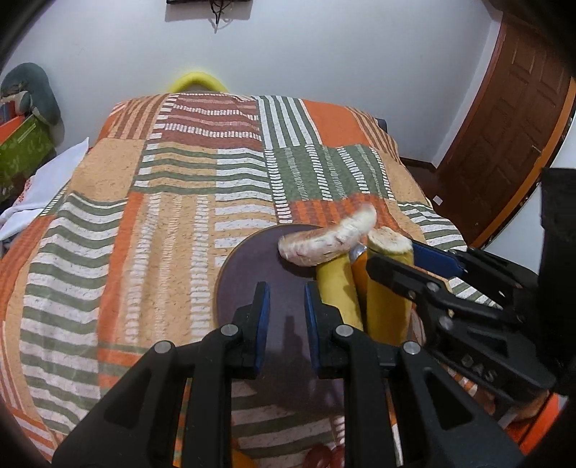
foreground pick, the spot at pixel (336, 369) vs the spot at pixel (360, 80): The spot at pixel (336, 369)
the spot at pixel (133, 331) distance from viewpoint: 14cm
the spot at pixel (184, 125) camera depth: 31cm
estimated depth of the spot at pixel (234, 72): 89cm
farther from viewpoint the spot at pixel (165, 143) vs the spot at pixel (279, 304): The spot at pixel (165, 143)
estimated 3D distance, the spot at pixel (336, 369) to the spot at pixel (184, 125): 39cm
